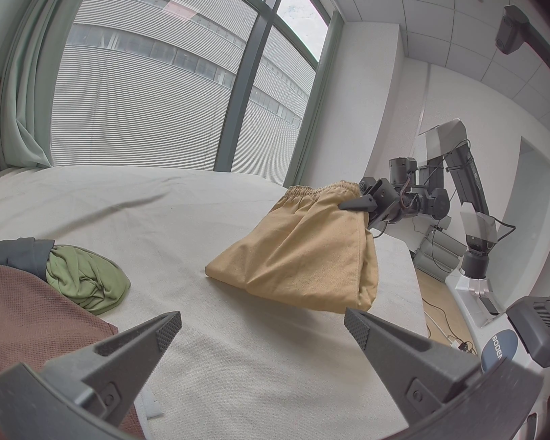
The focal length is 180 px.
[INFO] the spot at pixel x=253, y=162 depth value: 5.7 feet
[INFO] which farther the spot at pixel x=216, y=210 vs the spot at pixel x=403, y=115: the spot at pixel x=403, y=115
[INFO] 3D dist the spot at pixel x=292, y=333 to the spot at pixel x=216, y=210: 1.5 feet
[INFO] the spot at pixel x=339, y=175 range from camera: 6.6 feet
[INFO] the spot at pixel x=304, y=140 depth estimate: 6.4 feet
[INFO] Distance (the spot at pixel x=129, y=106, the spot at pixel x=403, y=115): 10.1 feet
